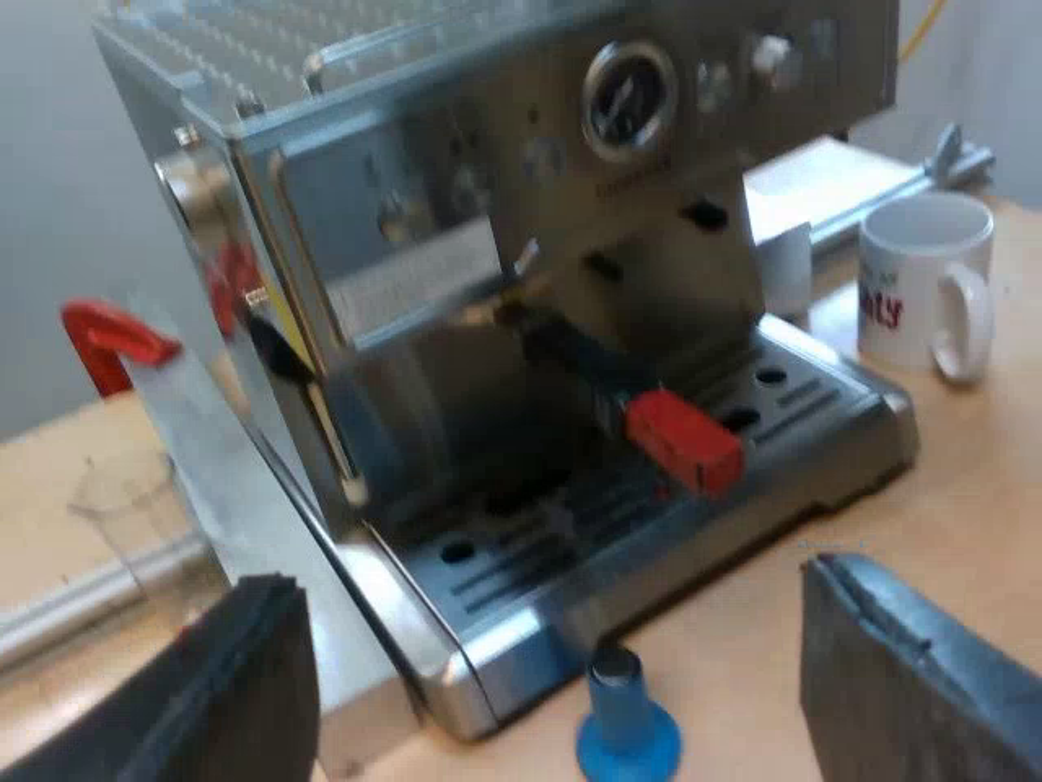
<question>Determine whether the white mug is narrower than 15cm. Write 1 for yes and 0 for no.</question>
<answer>1</answer>
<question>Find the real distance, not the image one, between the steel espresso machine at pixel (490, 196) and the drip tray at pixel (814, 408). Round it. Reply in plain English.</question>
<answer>About 27cm.</answer>
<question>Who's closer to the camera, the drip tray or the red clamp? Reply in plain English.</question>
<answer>The drip tray is closer to the camera.</answer>
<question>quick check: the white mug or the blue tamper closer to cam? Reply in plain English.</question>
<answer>The blue tamper, by the look of it.</answer>
